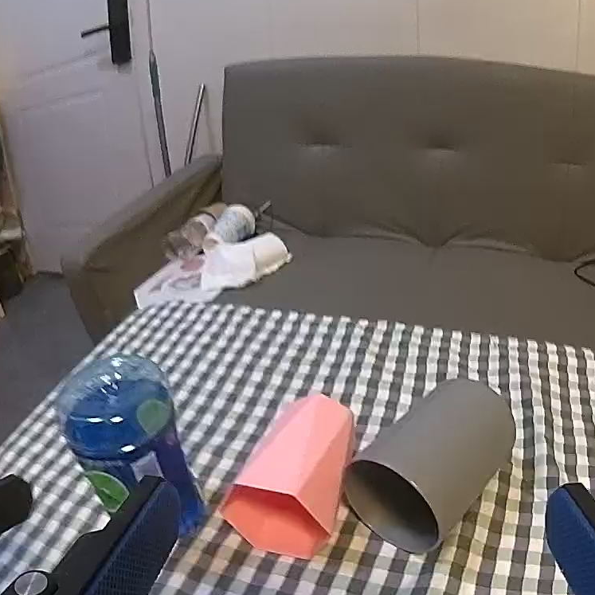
Q: If the arm must grab whichever item is horizontally nearer the right edge of the image, which does it take, the blue bottle near [115, 407] or the grey cup?
A: the grey cup
Q: If a divider were set up midway between the blue bottle near [115, 407] and the grey cup, which compartment would the blue bottle near [115, 407] end up in, from the camera's view: right or left?
A: left
